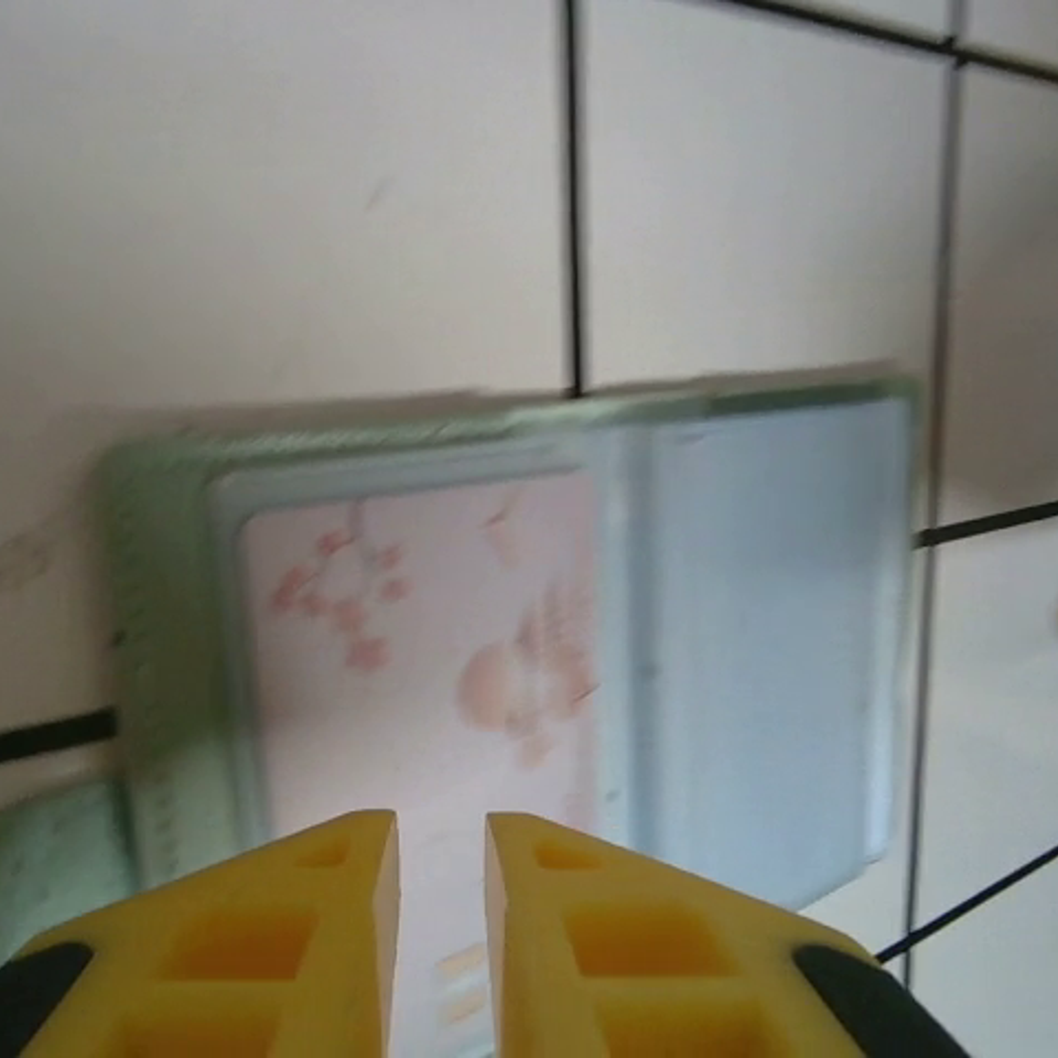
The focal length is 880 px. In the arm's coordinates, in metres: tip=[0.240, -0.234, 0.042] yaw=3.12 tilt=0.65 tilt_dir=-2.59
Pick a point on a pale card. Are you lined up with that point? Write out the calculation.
Pale card: at (424, 640)
Where the gripper would land, going straight down: (332, 767)
Gap right in the picture ≈ 0.015 m
Gap up in the picture ≈ 0.015 m
Picture right, in the arm's axes = (cos(yaw), sin(yaw)) = (cos(3.12), sin(3.12)) = (-1.000, 0.022)
Picture up, in the arm's axes = (-sin(yaw), cos(yaw)) = (-0.022, -1.000)
Move = gap right × picture right + gap up × picture up = 0.015 × (-1.000, 0.022) + 0.015 × (-0.022, -1.000) = (-0.015, -0.015) m
Target = tip + move = (0.240, -0.234) + (-0.015, -0.015) = (0.225, -0.249) m
Length of the move = √((-0.015)² + (-0.015)²) = 0.021 m
Lined up (within 0.02 m)? 0.021 ≥ 0.02, so no
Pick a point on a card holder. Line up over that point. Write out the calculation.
Card holder: at (765, 640)
Where the gripper would land, going straight down: (332, 767)
Gap right in the picture ≈ 0.086 m
Gap up in the picture ≈ 0.006 m
Picture right, in the arm's axes = (cos(yaw), sin(yaw)) = (cos(3.12), sin(3.12)) = (-1.000, 0.022)
Picture up, in the arm's axes = (-sin(yaw), cos(yaw)) = (-0.022, -1.000)
Move = gap right × picture right + gap up × picture up = 0.086 × (-1.000, 0.022) + 0.006 × (-0.022, -1.000) = (-0.086, -0.004) m
Target = tip + move = (0.240, -0.234) + (-0.086, -0.004) = (0.154, -0.238) m
Length of the move = √((-0.086)² + (-0.004)²) = 0.086 m
Lined up before the move (within 0.02 m)? 0.086 ≥ 0.02, so no
